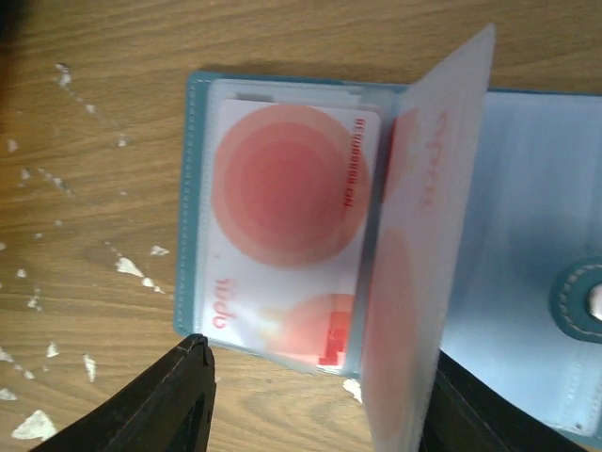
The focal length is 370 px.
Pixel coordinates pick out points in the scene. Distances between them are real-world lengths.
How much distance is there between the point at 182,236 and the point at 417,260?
3.81 inches

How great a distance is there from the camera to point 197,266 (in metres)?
0.139

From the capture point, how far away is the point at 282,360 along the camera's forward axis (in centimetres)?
12.8

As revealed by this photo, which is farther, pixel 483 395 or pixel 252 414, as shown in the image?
pixel 252 414

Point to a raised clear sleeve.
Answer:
(428,217)

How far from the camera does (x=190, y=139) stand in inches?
5.41

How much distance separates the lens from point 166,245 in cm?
15.5

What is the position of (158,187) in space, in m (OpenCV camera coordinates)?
(-0.060, -0.016, 0.153)

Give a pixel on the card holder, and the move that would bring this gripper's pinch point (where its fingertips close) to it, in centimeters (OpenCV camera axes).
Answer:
(527, 207), offset (6.2, -3.8, 0.5)

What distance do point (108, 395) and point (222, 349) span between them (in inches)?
2.86

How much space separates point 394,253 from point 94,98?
142 mm

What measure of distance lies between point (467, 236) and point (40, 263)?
0.630ft

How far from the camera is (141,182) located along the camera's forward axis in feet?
0.508

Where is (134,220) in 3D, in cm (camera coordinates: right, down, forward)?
(-7.3, -0.3, 15.9)

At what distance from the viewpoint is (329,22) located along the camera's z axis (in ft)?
0.404

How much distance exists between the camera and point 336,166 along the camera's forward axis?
11.4 cm

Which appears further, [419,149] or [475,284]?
[475,284]

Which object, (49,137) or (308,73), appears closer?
(308,73)

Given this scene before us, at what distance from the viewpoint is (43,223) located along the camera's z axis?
0.574 feet
